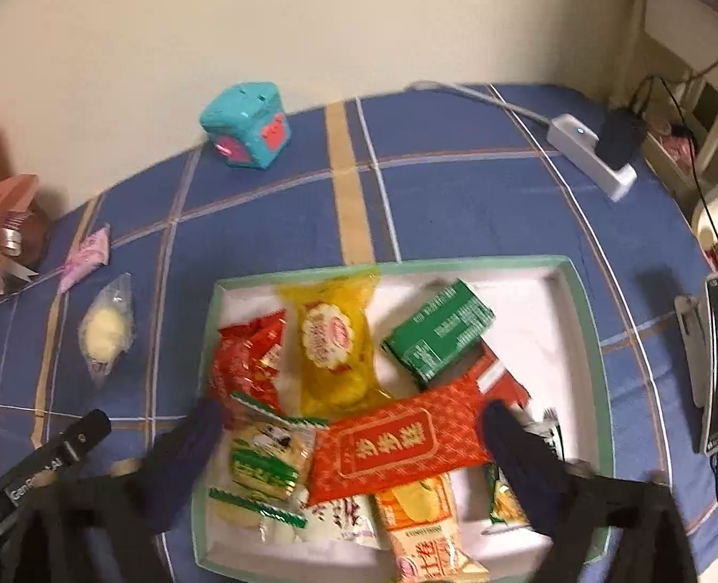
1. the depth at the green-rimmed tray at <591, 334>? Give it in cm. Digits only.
19.9
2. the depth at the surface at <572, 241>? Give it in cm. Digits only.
26.4
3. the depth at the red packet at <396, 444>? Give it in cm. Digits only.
17.5
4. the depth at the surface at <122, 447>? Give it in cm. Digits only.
23.1
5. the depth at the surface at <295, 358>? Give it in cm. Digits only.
23.6
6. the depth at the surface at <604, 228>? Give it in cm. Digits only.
26.5
